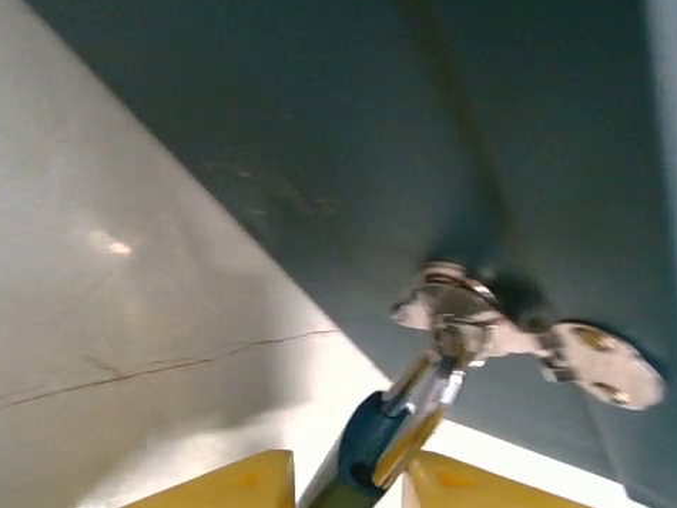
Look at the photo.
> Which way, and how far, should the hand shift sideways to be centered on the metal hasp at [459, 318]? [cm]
right: 1.5
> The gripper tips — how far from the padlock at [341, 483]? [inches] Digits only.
0.3
